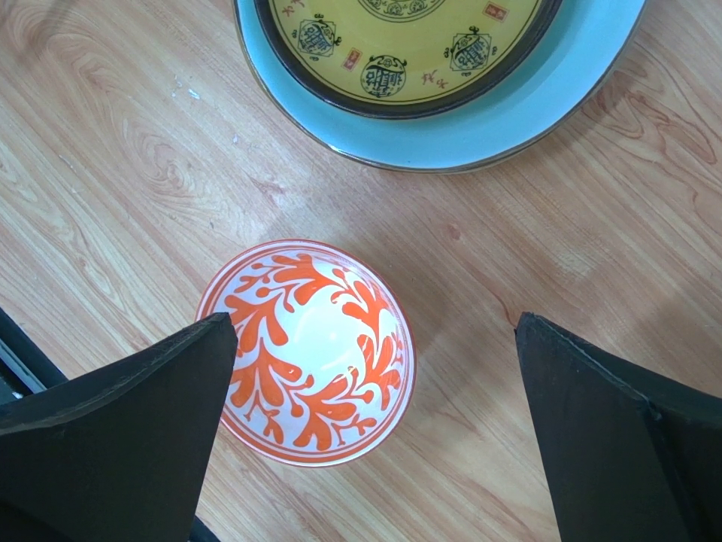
(1) So how far away from us is the red-and-white bowl @ column 308, row 350 in this picture?
Options: 28.4 centimetres | 44.3 centimetres | 18.3 centimetres
Solution: 28.4 centimetres
(2) I'm trying to figure out if the point at column 417, row 517 or the point at column 627, row 198 is closer to the camera. Which?
Options: the point at column 417, row 517 | the point at column 627, row 198
Solution: the point at column 627, row 198
(3) Of the point at column 47, row 260 and the point at column 641, row 348, which sits deeper in the scene?
Options: the point at column 641, row 348 | the point at column 47, row 260
Solution: the point at column 47, row 260
(4) From the camera's point of view, which is nearer: the point at column 384, row 218 or the point at column 716, row 476?
Options: the point at column 384, row 218 | the point at column 716, row 476
Solution: the point at column 716, row 476
(5) What distance is the point at column 554, row 218 from the camera at?
Options: 14.0 centimetres | 25.7 centimetres
Solution: 25.7 centimetres
(6) Next, the distance between the point at column 417, row 517 and the red-and-white bowl @ column 308, row 350.
Options: 27.1 centimetres | 12.6 centimetres
Solution: 12.6 centimetres
